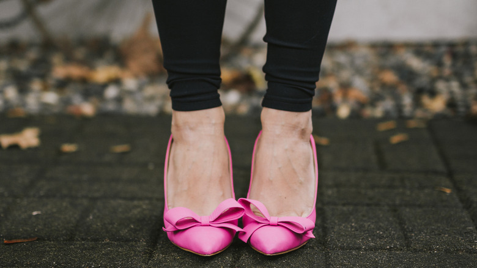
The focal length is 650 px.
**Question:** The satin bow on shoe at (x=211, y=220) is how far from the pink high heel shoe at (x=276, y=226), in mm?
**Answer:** I'd say 81 millimeters.

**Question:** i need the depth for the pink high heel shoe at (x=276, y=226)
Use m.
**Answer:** The camera is 0.800 meters from the pink high heel shoe at (x=276, y=226).

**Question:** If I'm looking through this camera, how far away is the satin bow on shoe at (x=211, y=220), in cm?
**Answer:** About 80.0 centimeters.

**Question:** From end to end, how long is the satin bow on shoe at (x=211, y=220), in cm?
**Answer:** around 9.7 centimeters

